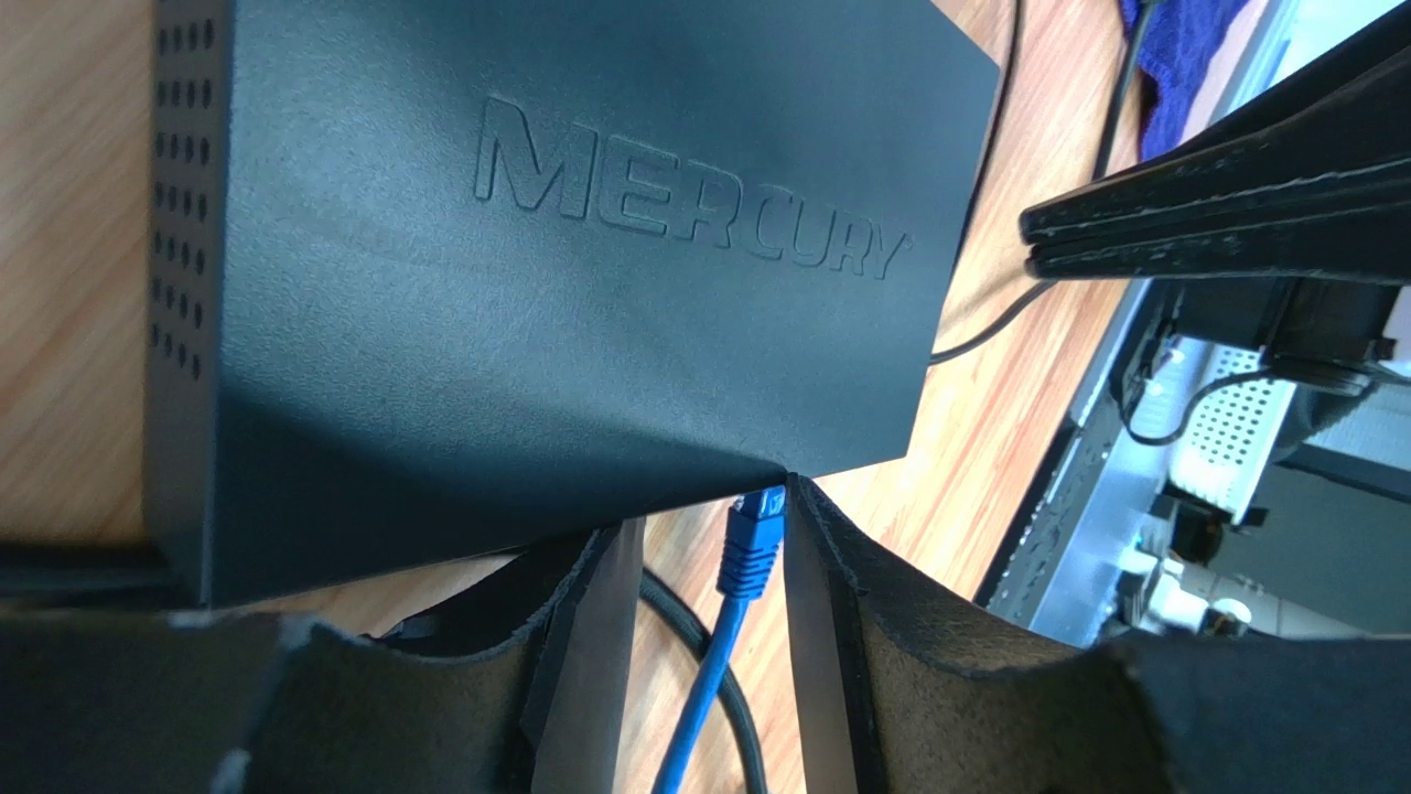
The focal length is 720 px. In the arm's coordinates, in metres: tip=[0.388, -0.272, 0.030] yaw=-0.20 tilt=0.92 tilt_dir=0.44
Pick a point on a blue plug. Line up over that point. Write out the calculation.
Blue plug: pixel (754, 540)
Where the gripper would land: (711, 495)
Gap right in the picture ≈ 0.011 m
Gap up in the picture ≈ -0.016 m
Picture right, in the arm's axes = (cos(yaw), sin(yaw)) = (cos(-0.20), sin(-0.20)) = (0.980, -0.199)
Picture up, in the arm's axes = (-sin(yaw), cos(yaw)) = (0.199, 0.980)
Move = gap right · picture right + gap up · picture up = 0.011 · (0.980, -0.199) + (-0.016) · (0.199, 0.980) = (0.008, -0.018) m
Target = tip + move = (0.388, -0.272) + (0.008, -0.018) = (0.396, -0.290) m
Distance to move = √(0.008² + (-0.018)²) = 0.01970 m
Lined up already (within 0.02 m)? 0.01970 < 0.02, so yes
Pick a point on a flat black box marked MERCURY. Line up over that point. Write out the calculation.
Flat black box marked MERCURY: pixel (547, 248)
Where the gripper would land: (711, 495)
Gap right in the picture ≈ -0.044 m
Gap up in the picture ≈ 0.057 m
Picture right, in the arm's axes = (cos(yaw), sin(yaw)) = (cos(-0.20), sin(-0.20)) = (0.980, -0.199)
Picture up, in the arm's axes = (-sin(yaw), cos(yaw)) = (0.199, 0.980)
Move = gap right · picture right + gap up · picture up = -0.044 · (0.980, -0.199) + 0.057 · (0.199, 0.980) = (-0.032, 0.065) m
Target = tip + move = (0.388, -0.272) + (-0.032, 0.065) = (0.356, -0.207) m
Distance to move = √((-0.032)² + 0.065²) = 0.072 m
Lined up already (within 0.02 m)? 0.072 ≥ 0.02, so no
